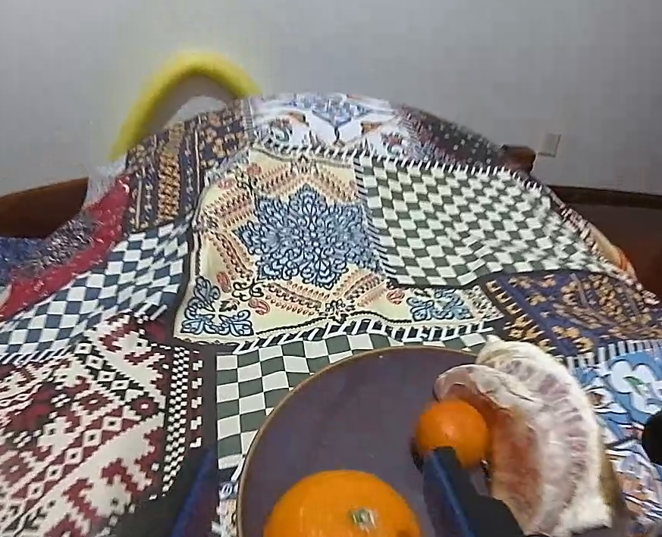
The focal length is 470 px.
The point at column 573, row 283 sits 386 mm from the camera.
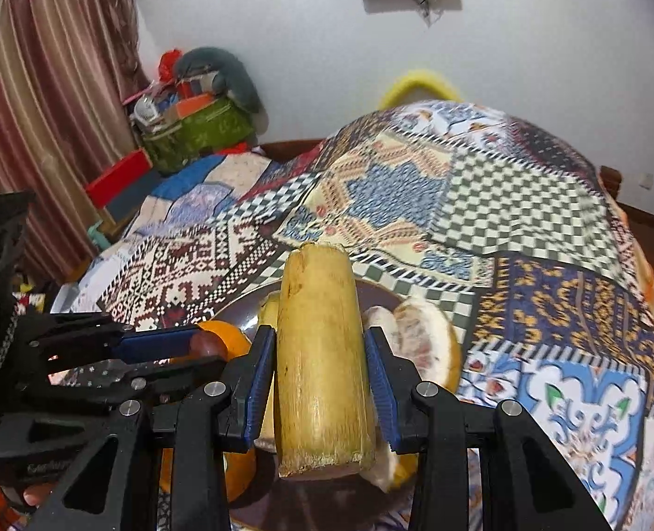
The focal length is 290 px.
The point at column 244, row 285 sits 279 mm from the camera.
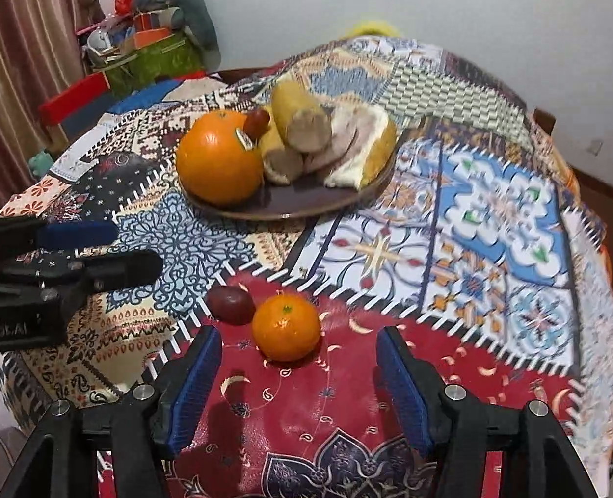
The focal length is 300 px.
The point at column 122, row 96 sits 1316 mm from the camera.
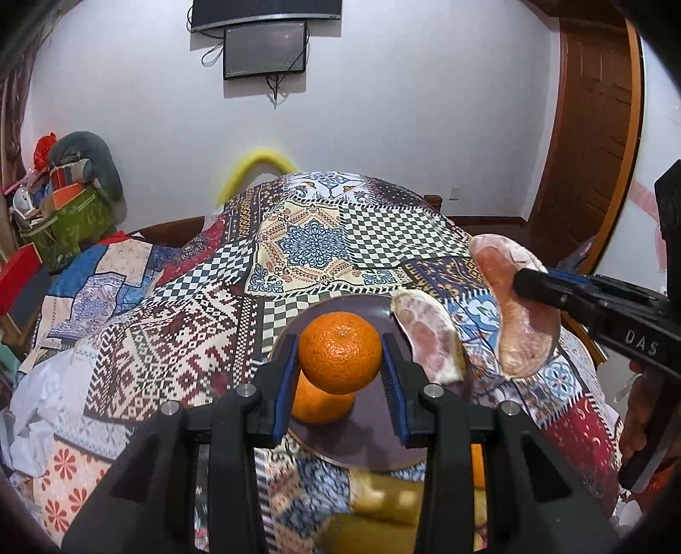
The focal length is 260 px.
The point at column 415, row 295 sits 283 mm from the camera.
